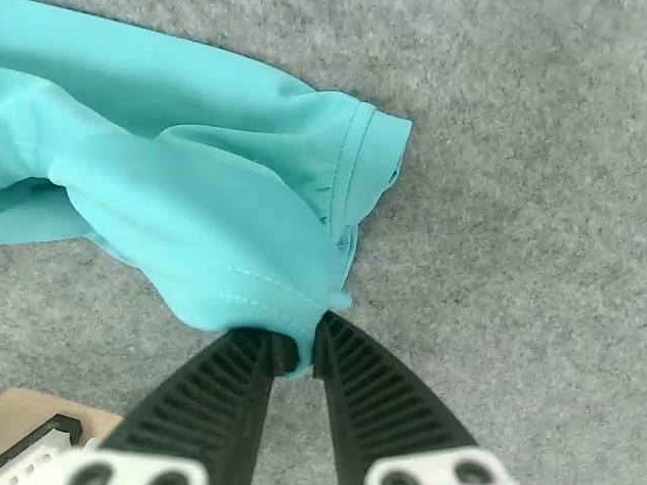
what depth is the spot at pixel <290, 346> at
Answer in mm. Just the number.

124

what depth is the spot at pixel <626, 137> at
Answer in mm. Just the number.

279

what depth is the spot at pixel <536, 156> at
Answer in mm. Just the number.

273

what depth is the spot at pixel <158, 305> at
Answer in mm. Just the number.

259

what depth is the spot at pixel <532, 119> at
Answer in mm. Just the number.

269

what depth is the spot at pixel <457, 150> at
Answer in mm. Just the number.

266

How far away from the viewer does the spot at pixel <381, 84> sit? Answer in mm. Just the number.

252

